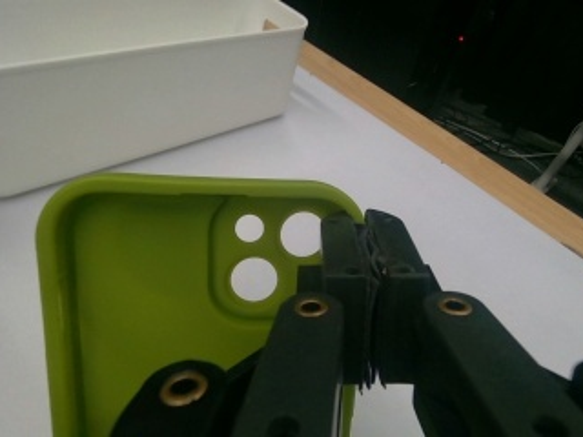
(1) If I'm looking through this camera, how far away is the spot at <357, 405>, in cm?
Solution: The camera is 21.9 centimeters from the spot at <357, 405>.
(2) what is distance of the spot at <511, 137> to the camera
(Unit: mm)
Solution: Close to 1892 millimeters.
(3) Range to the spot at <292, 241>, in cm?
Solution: Approximately 29.7 centimeters.
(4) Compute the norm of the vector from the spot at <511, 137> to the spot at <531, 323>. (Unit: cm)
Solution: It's about 192.6 centimeters.
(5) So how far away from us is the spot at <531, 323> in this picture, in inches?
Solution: Looks like 10.8 inches.
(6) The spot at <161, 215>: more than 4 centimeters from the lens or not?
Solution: Yep
